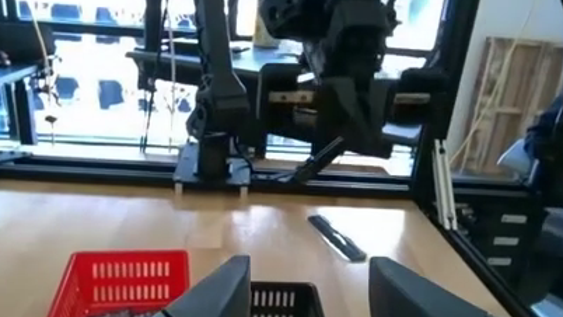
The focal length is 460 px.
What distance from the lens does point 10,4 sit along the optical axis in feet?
8.941

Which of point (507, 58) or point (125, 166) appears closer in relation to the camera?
point (125, 166)

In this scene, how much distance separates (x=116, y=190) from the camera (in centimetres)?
72.8

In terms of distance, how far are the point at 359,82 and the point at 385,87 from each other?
0.028 metres

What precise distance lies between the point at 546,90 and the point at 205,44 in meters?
3.518

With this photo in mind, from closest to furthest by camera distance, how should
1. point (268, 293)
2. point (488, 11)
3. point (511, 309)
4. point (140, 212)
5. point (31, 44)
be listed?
point (268, 293) < point (511, 309) < point (140, 212) < point (31, 44) < point (488, 11)

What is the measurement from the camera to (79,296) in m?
0.412

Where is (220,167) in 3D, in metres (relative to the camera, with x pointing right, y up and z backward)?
(-0.103, -0.016, -0.757)

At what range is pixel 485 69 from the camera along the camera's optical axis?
3490 millimetres

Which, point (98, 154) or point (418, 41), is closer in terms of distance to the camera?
point (98, 154)

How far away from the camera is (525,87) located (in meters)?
3.514

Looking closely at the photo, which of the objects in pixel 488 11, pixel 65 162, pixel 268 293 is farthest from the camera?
pixel 488 11

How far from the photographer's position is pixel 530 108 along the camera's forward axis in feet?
11.596

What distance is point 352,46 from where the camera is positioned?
1.579 ft

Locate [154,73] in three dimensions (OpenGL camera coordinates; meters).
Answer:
(-0.338, 0.223, -1.213)

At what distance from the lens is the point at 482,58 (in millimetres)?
3464

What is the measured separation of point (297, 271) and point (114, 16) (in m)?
2.681

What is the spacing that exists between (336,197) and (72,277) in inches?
18.81

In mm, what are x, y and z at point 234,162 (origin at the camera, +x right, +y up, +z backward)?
(-86, -7, -820)

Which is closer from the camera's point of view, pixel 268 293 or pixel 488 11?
pixel 268 293

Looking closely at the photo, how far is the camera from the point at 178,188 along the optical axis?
2.427 ft

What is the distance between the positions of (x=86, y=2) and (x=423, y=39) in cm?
232.7

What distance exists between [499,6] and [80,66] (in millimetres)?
2888
